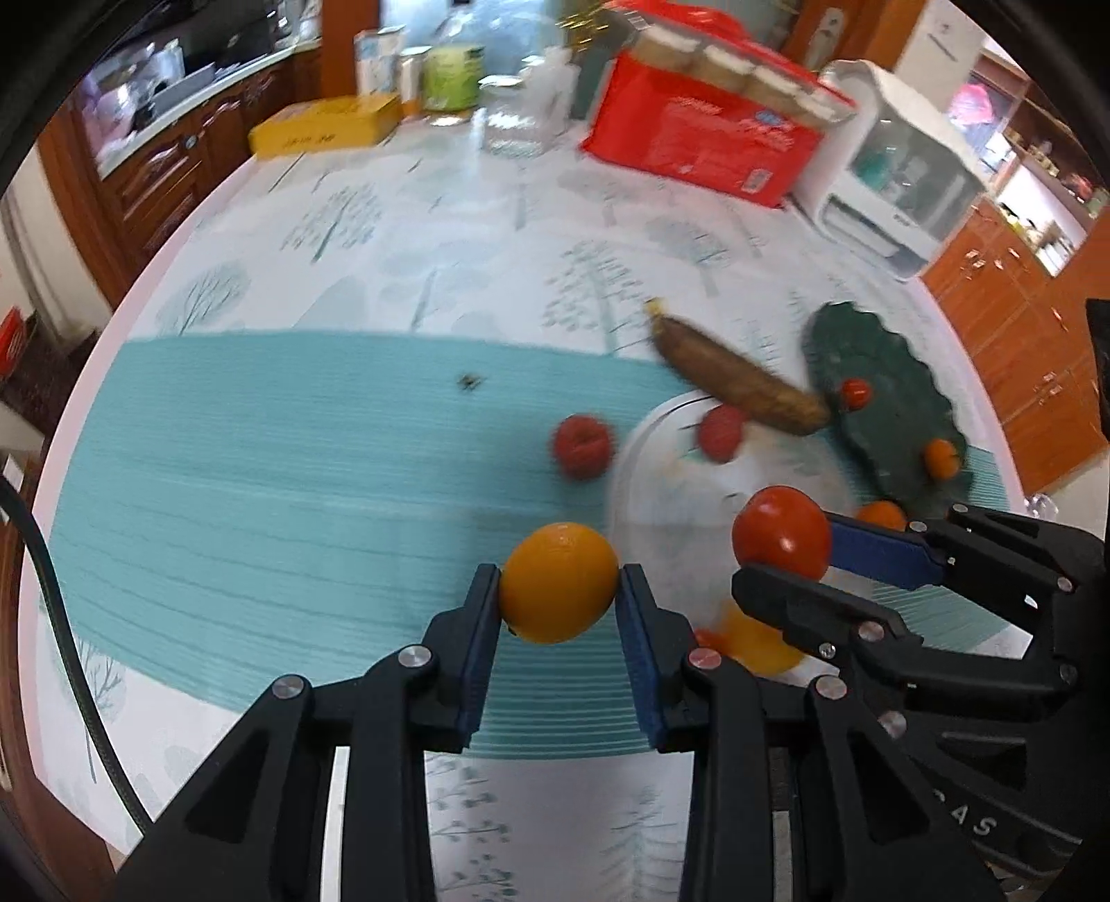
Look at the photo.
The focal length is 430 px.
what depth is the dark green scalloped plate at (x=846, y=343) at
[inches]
12.5
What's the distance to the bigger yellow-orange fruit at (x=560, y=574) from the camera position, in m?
0.108
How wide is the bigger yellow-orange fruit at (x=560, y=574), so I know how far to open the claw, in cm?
3.5
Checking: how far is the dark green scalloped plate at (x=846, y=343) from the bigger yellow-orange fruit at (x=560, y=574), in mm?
373
